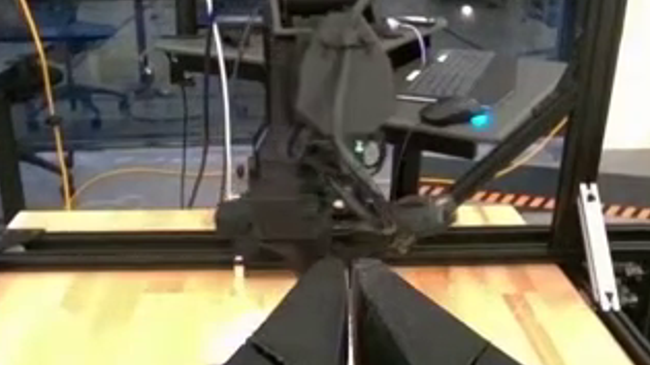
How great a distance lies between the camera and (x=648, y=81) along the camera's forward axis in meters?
3.525

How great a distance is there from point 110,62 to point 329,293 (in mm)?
3750

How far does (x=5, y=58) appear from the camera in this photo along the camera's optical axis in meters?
2.231

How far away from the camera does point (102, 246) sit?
33.64 inches

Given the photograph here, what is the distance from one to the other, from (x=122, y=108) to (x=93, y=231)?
9.660ft

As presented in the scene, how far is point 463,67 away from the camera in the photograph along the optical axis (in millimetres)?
1479

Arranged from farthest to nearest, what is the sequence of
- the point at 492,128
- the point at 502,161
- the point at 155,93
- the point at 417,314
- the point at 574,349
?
1. the point at 155,93
2. the point at 492,128
3. the point at 502,161
4. the point at 574,349
5. the point at 417,314

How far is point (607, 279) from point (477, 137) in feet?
1.352

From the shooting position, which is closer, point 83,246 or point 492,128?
point 83,246

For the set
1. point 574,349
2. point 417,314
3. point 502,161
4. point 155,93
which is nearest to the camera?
point 417,314

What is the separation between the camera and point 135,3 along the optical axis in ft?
11.485

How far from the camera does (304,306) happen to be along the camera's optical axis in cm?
8.6

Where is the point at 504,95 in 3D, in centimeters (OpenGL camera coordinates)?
(34.0, 16.5, -129.1)

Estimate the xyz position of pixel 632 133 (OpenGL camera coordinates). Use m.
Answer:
(1.626, 0.264, -3.622)

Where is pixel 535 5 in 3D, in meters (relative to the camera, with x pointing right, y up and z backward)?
(1.149, 0.974, -3.710)

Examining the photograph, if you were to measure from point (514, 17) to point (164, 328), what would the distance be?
3.429 metres

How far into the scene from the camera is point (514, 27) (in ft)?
12.271

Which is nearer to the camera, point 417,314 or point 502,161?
point 417,314

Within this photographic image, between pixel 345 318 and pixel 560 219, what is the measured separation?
0.772 meters

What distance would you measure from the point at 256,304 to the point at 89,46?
3182mm

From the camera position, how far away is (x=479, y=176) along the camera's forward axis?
822 millimetres

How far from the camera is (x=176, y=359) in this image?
650mm

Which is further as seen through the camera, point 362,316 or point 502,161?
point 502,161
